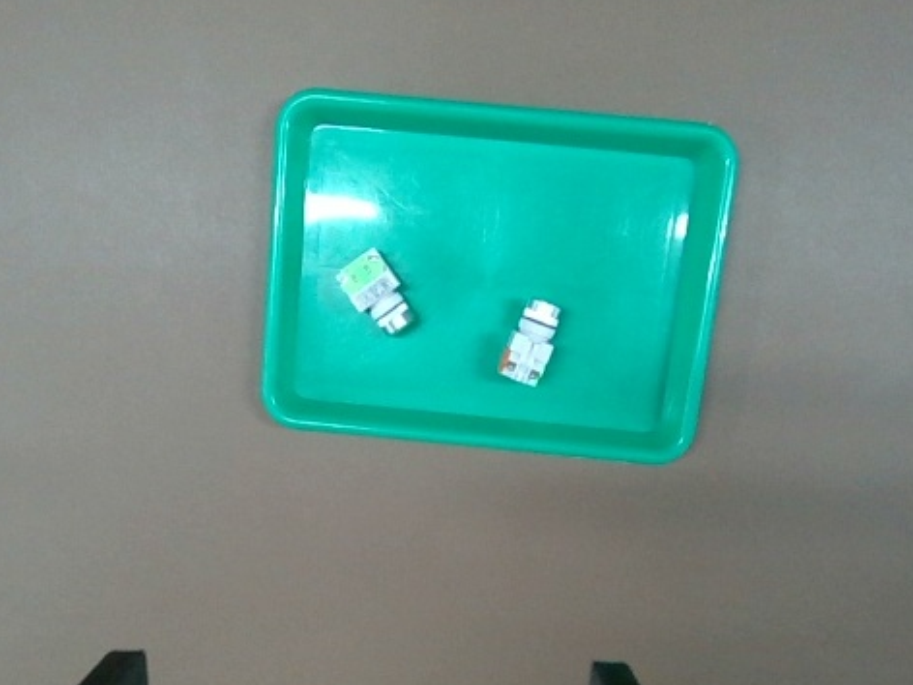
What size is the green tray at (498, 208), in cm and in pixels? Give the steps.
Real size ≈ 33.5 cm
Opposite edges: (272, 256), (717, 296)
Size in pixels = √((717 - 272)² + (296 - 256)²) = 447 px
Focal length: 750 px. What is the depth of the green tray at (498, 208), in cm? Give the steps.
Distance from the camera = focal length × real size / size in pixels = 750 × 33.5 / 447 = 56.2 cm
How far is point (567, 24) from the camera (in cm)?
54.8
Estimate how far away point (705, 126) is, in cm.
53.6
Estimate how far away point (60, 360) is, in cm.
61.0
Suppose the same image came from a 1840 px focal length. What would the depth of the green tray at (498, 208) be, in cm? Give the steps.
Distance from the camera = focal length × real size / size in pixels = 1840 × 33.5 / 447 = 137.9 cm
